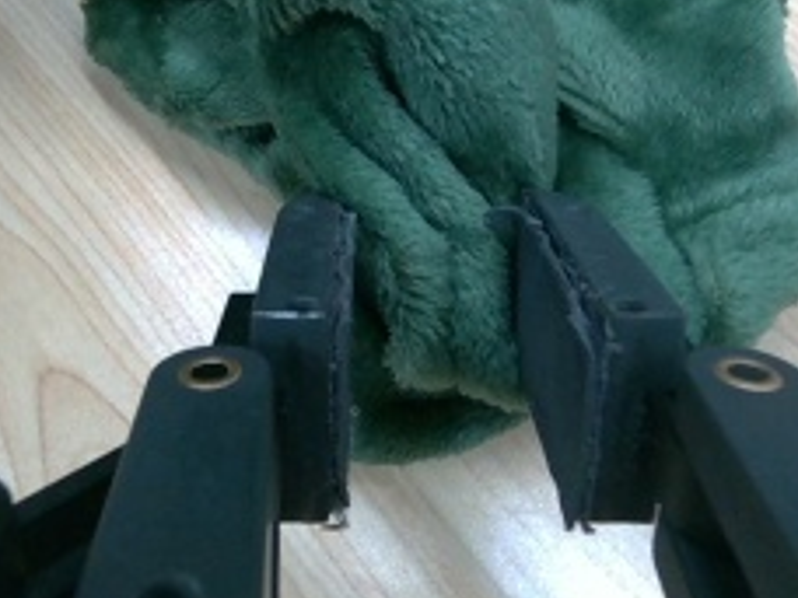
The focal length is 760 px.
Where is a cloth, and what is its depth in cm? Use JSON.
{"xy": [498, 29], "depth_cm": 10.4}
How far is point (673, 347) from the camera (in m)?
0.074
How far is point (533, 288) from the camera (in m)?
0.092
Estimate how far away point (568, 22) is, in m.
0.132
